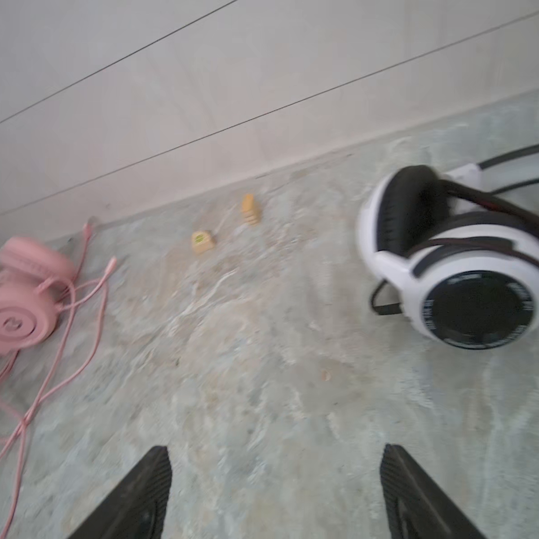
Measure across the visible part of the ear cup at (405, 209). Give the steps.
Actual size: about 7.5 cm
Endpoints: (376, 238), (439, 178)
Size in the image = sqrt((439 - 376)^2 + (238 - 178)^2) = 87 px
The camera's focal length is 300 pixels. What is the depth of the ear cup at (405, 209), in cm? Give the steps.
Distance from the camera = focal length * actual size / size in the image = 300 * 7.5 / 87 = 25.9 cm
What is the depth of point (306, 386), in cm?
29.2
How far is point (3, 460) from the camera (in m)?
0.380
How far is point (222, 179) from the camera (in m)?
0.529
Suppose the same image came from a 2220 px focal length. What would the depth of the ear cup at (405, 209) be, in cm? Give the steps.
Distance from the camera = focal length * actual size / size in the image = 2220 * 7.5 / 87 = 191.4 cm
